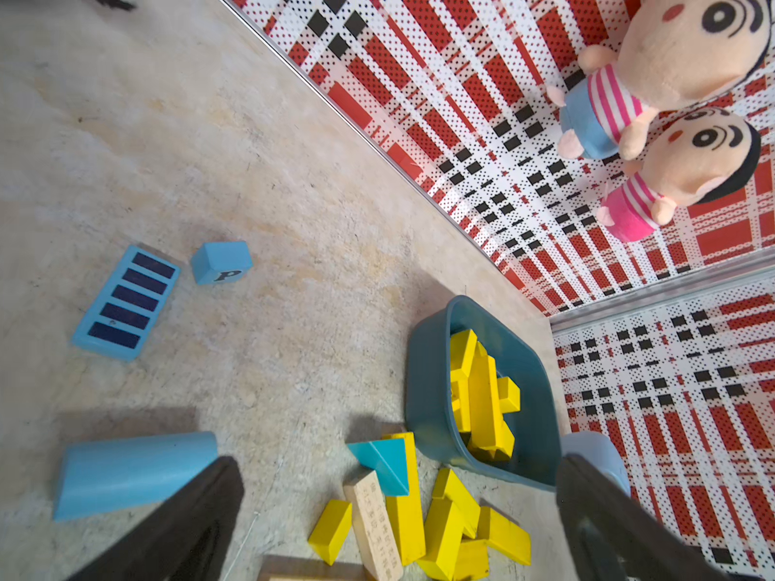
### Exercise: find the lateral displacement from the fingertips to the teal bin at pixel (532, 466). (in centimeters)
That's 17.7cm to the right.

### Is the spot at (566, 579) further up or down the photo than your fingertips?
The spot at (566, 579) is further down in the photo.

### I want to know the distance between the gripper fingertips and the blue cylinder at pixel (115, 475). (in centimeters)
I estimate 13.9cm.

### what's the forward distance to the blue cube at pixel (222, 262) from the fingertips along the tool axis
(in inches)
Around 5.4in forward.

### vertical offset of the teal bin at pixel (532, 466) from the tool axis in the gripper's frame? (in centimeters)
The gripper's vertical error to the teal bin at pixel (532, 466), expressed in its own frame, is 30.0cm down.

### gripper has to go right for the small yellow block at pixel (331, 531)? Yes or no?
no

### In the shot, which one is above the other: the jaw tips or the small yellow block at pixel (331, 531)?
In the shot, the jaw tips are above the small yellow block at pixel (331, 531).

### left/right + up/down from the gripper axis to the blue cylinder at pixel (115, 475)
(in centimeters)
To center the blue cylinder at pixel (115, 475) on the tool axis, the gripper moves 12.6cm to the left and 4.9cm down.

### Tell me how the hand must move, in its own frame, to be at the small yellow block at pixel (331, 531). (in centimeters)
It's 4.3cm to the left, 14.7cm down and 6.3cm forward in the gripper's frame.

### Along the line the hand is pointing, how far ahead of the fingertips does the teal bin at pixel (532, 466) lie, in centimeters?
It's 21.9cm.

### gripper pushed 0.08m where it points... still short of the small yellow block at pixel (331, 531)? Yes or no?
no

